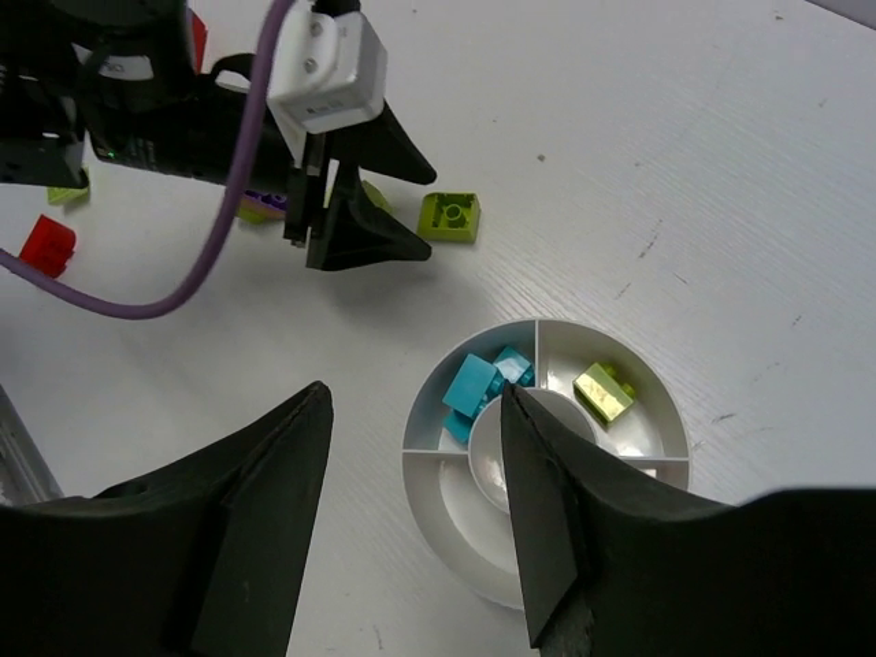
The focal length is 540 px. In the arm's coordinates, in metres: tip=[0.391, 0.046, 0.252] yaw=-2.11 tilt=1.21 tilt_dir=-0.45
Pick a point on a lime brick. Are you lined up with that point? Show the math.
Lime brick: at (602, 389)
Spot straight below the gripper: (483, 446)
Gap right in the picture ≈ 0.062 m
Gap up in the picture ≈ 0.037 m
Picture right, in the arm's axes = (cos(yaw), sin(yaw)) = (cos(-2.11), sin(-2.11)) = (-0.513, -0.858)
Picture up, in the arm's axes = (-sin(yaw), cos(yaw)) = (0.858, -0.513)
Move = gap right × picture right + gap up × picture up = 0.062 × (-0.513, -0.858) + 0.037 × (0.858, -0.513) = (0.000, -0.072) m
Goal = tip + move = (0.391, 0.046) + (0.000, -0.072) = (0.391, -0.026) m
Distance to move = √(0.000² + (-0.072)²) = 0.072 m
Lined up (within 0.02 m)? 0.072 ≥ 0.02, so no
